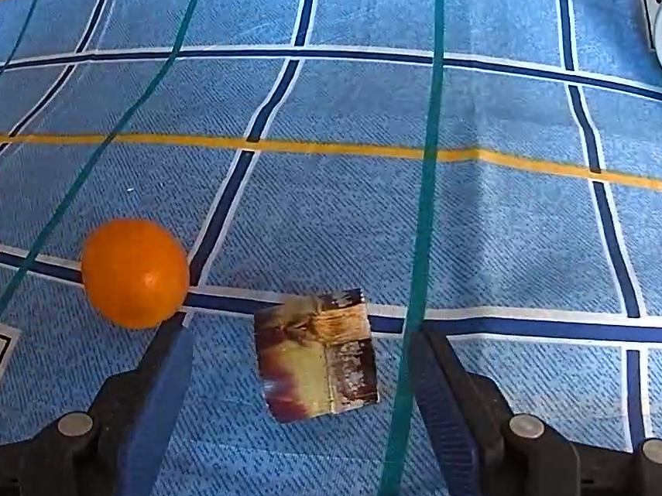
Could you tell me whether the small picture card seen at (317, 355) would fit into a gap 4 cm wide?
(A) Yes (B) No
A
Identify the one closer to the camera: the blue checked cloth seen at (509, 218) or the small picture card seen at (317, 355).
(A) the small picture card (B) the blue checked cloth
A
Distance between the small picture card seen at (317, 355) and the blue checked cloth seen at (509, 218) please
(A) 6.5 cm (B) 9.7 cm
B
